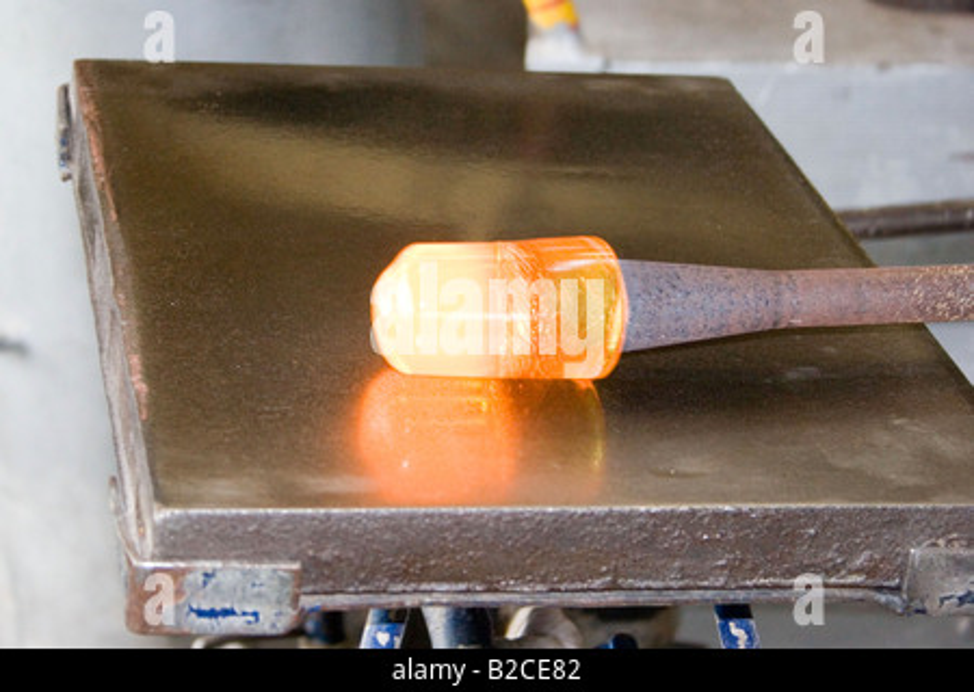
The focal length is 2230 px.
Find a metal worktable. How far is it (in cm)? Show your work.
Position in the image: (483, 457)
Endpoints: (87, 256), (970, 470)
Apparent span = √((970 − 87)² + (470 − 256)²) = 909 px
Actual span ≈ 32.5 cm
Distance from the camera = focal length × actual span / apparent span = 2230 × 32.5 / 909 = 79.7 cm
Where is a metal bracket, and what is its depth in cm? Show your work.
Position in the image: (211, 597)
Endpoints: (126, 593), (299, 602)
Apparent span = √((299 − 126)² + (602 − 593)²) = 173 px
Actual span ≈ 5.7 cm
Distance from the camera = focal length × actual span / apparent span = 2230 × 5.7 / 173 = 73.5 cm
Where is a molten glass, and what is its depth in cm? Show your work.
Position in the image: (503, 310)
Endpoints: (373, 312), (624, 305)
Apparent span = √((624 − 373)² + (312 − 305)²) = 251 px
Actual span ≈ 8.9 cm
Distance from the camera = focal length × actual span / apparent span = 2230 × 8.9 / 251 = 79.1 cm
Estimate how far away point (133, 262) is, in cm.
83.6
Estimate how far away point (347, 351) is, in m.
0.806
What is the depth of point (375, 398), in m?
0.780
